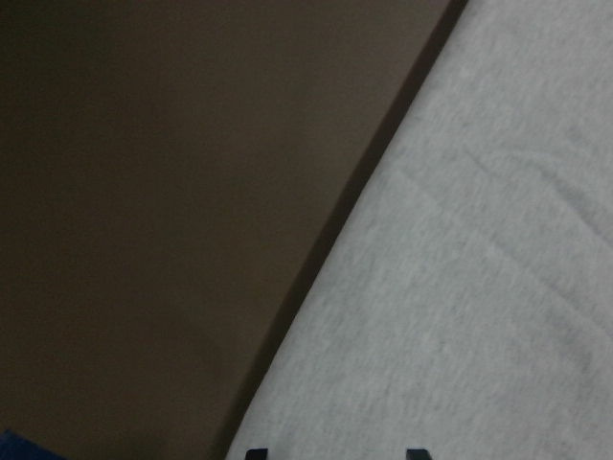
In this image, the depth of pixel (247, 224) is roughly 17 cm.
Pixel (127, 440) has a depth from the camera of 17 cm.
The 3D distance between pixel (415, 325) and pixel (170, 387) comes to 11 cm.
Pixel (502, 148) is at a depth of 21 cm.
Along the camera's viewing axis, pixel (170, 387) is 17 cm out.
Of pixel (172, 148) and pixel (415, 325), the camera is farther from pixel (415, 325).
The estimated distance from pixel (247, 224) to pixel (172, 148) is 4 cm.
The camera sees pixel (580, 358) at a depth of 23 cm.
